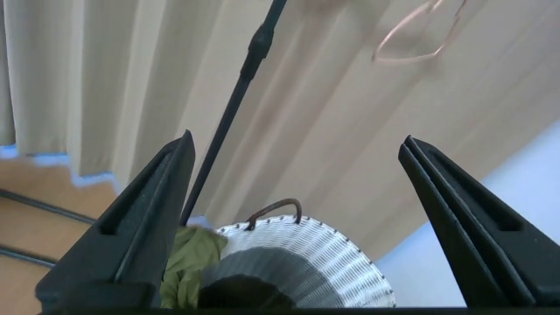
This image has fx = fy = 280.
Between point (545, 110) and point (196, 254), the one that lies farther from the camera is point (545, 110).
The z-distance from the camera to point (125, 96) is 83.4 cm.
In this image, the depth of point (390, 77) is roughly 70.2 cm.
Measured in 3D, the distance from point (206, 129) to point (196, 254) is 45.6 cm.
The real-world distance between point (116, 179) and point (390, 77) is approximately 95.4 cm.
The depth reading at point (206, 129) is 83.4 cm.
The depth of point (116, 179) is 101.5 cm.
